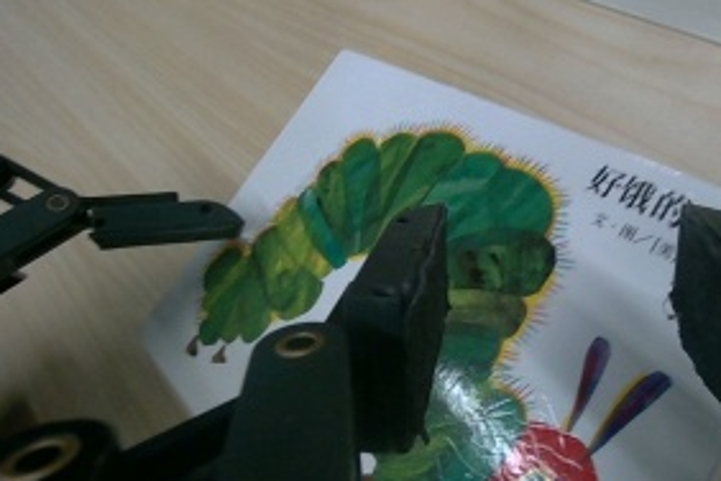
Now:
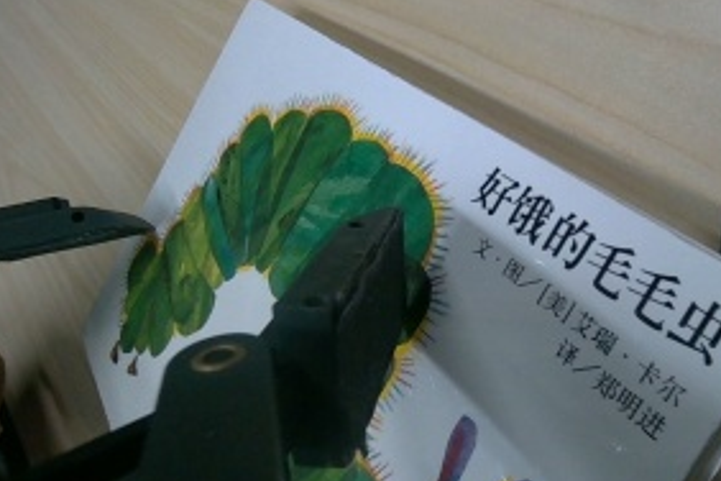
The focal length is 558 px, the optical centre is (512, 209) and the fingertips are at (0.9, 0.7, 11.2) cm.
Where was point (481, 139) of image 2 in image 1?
[589, 147]
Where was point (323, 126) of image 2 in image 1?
[434, 144]
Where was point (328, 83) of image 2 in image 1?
[436, 111]
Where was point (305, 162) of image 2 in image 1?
[418, 171]
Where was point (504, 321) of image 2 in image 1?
[623, 267]
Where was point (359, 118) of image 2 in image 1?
[471, 137]
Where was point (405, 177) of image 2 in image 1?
[521, 177]
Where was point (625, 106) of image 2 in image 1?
[668, 146]
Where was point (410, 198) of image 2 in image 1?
[528, 191]
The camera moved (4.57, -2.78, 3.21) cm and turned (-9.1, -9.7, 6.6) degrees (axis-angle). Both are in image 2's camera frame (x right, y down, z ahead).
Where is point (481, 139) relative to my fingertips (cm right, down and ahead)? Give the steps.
In image 1: (589, 147)
Lens distortion: small
Corrected for the turn = (589, 147) rotated by (9.1, 9.7, -6.6) degrees = (679, 36)
Shift in x = 679 - 481 = 198 px
Pixels from centre = 679 - 512 = 167 px
Depth = (focal length * move right - pixels from centre * move ahead) / shift = (558 * 4.57 - 167 * 3.21) / 198 = (2550.06 - 536.07) / 198 = 2013.99 / 198 = 10.2 cm
Right of the camera = (x - centre x) * depth / focal length = (481 - 512) * 10.2 / 558 = -0.6 cm
Down from the camera = (y - centre y) * depth / focal length = (139 - 209) * 10.2 / 558 = -1.3 cm
Offset = (right, down, depth) - fingertips = (-0.6, -1.3, 10.2) - (0.9, 0.7, 11.2) = (-1.5, -2.0, -1.0) cm
Between the fingers? no
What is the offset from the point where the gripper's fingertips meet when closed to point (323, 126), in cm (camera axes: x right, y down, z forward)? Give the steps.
In image 1: (434, 144)
Lens distortion: small
Corrected for the turn = (434, 144) rotated by (9.1, 9.7, -6.6) degrees = (516, 57)
Shift in x = 516 - 323 = 193 px
Pixels from centre = 516 - 512 = 4 px
Depth = (focal length * move right - pixels from centre * move ahead) / shift = (558 * 4.57 - 4 * 3.21) / 193 = (2550.06 - 12.84) / 193 = 2537.22 / 193 = 13.1 cm
Right of the camera = (x - centre x) * depth / focal length = (323 - 512) * 13.1 / 558 = -4.4 cm
Down from the camera = (y - centre y) * depth / focal length = (126 - 209) * 13.1 / 558 = -1.9 cm
Offset = (right, down, depth) - fingertips = (-4.4, -1.9, 13.1) - (0.9, 0.7, 11.2) = (-5.3, -2.6, 1.9) cm
Between the fingers? no
